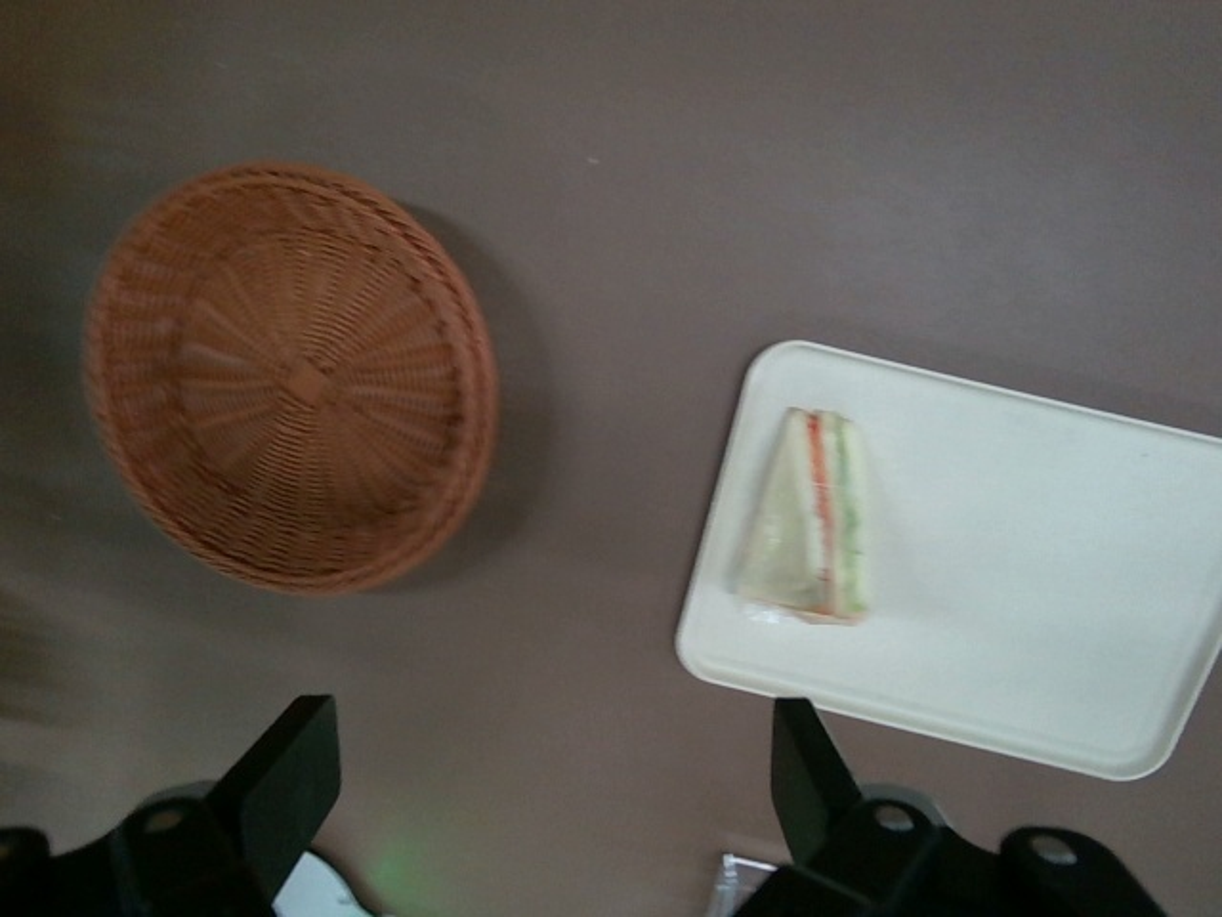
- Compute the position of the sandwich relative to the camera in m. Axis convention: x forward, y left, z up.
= [0.533, -0.140, -0.036]
